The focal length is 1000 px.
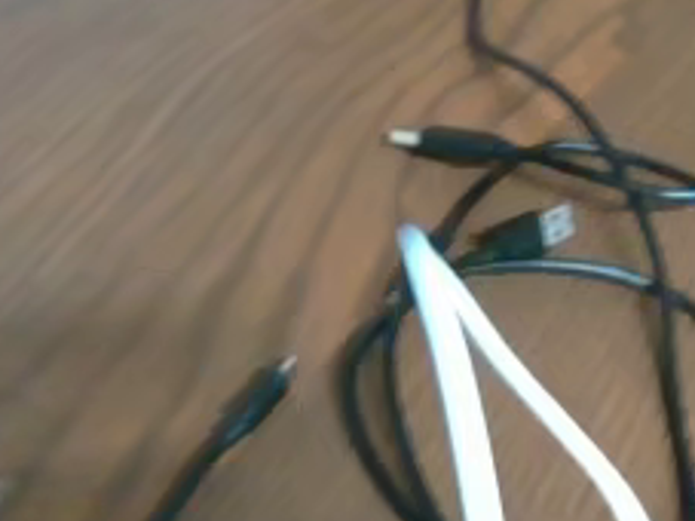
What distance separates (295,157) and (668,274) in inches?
5.51

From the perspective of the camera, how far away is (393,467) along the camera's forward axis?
284mm

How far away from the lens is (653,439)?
29.1 cm

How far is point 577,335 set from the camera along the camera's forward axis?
31.7 cm

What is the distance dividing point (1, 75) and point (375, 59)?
0.14 metres

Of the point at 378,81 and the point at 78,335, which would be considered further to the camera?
the point at 378,81

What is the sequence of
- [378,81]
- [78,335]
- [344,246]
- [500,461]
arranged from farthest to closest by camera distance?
[378,81], [344,246], [78,335], [500,461]

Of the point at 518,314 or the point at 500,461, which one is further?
the point at 518,314

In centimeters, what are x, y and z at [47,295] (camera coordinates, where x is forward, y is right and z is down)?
(32.5, -9.2, 1.2)

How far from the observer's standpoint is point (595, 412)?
0.976ft

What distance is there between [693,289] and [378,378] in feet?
0.38

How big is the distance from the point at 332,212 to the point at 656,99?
147mm

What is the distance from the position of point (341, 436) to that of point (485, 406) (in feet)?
0.15

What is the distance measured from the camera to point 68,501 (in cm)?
27.8

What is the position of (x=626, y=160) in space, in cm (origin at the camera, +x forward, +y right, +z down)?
(37.1, 10.7, -3.8)

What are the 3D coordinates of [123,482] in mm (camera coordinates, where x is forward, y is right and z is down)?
(282, -60, 62)

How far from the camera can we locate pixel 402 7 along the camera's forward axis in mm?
433

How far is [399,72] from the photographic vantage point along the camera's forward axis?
404 millimetres

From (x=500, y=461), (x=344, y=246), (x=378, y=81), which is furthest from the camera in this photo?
(x=378, y=81)

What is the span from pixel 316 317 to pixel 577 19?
19.9cm

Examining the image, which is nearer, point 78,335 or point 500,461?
point 500,461

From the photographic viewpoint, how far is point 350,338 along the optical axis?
0.32 meters

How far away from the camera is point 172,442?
0.29 metres
